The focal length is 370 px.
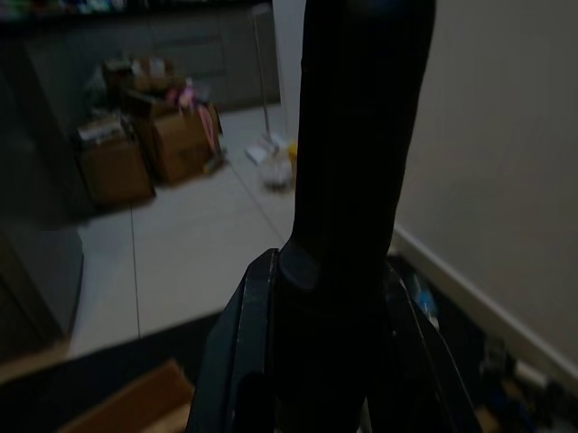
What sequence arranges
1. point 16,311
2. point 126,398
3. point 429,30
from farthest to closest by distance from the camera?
point 16,311 > point 126,398 > point 429,30

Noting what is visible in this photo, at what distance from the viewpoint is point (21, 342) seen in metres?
0.857

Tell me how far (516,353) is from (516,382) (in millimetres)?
72

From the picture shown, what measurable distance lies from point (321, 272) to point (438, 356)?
0.028 meters

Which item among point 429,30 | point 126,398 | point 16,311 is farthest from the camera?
point 16,311

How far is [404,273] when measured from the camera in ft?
3.356

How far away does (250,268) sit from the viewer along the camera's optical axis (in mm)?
94

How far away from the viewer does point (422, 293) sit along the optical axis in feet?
2.940

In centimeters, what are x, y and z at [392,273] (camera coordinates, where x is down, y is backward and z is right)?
(1.5, -9.2, 2.5)

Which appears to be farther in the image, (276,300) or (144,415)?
(144,415)

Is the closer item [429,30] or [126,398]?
[429,30]

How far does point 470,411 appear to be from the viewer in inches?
2.55

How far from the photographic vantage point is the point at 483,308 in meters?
0.833

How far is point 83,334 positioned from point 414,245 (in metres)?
0.919

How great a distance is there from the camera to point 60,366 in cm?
85.1

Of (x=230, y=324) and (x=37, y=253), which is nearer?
(x=230, y=324)

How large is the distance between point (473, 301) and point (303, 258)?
91.5cm

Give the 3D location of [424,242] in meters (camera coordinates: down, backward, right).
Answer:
(0.081, -1.004, 0.362)

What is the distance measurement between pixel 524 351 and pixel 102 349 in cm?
95.8

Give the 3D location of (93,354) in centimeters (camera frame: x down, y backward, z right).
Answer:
(34.5, -87.3, -48.5)

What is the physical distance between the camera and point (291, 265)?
7.2cm

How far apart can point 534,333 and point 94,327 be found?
1.041 metres

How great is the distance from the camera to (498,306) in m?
0.810
